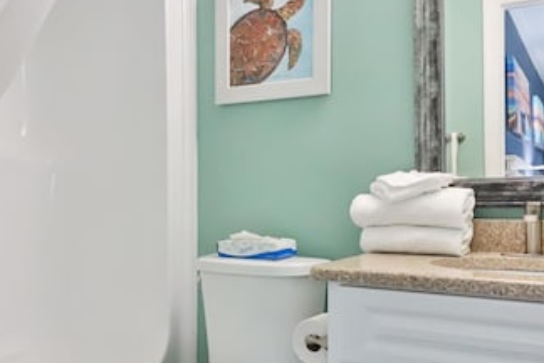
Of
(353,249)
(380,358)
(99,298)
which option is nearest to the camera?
(380,358)

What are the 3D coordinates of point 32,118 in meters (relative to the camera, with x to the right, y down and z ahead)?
(-1.04, -0.27, 2.38)

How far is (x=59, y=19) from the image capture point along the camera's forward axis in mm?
2338

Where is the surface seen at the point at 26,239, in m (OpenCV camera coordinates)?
(-1.01, 0.24, 2.21)

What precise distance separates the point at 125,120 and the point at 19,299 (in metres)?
0.85

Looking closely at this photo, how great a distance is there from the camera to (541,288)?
99cm

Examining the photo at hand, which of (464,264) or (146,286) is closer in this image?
(464,264)

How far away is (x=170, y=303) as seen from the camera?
2.01 m

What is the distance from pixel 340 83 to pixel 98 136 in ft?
3.39

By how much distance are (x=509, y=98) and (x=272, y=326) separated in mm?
976

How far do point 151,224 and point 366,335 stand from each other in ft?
3.67

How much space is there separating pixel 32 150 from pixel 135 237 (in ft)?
2.17

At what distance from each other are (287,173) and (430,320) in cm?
91

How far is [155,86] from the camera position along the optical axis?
207 centimetres

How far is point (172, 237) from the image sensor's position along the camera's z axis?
2031mm

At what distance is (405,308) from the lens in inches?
45.0

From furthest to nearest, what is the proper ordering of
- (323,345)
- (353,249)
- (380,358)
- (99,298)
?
(99,298)
(353,249)
(323,345)
(380,358)

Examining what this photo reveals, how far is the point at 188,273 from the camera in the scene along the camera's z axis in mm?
2092

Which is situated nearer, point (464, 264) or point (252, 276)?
point (464, 264)

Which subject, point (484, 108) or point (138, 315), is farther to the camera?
point (138, 315)

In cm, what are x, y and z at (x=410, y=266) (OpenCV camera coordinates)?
(33, 21, 127)

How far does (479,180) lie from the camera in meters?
1.56

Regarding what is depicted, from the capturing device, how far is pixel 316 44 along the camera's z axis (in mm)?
1859
